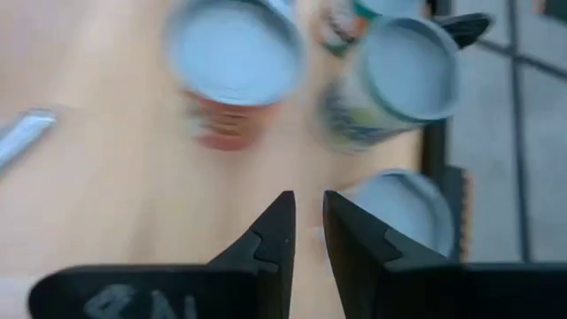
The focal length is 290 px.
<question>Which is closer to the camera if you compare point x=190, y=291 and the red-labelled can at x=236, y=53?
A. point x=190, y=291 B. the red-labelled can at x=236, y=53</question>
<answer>A.</answer>
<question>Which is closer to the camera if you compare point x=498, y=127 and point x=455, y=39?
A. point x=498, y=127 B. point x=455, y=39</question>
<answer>B.</answer>
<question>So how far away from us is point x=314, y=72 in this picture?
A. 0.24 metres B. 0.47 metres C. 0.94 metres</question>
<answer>A.</answer>
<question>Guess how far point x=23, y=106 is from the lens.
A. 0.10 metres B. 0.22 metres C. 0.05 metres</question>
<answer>B.</answer>
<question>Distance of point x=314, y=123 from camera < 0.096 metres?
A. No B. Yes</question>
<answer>A.</answer>
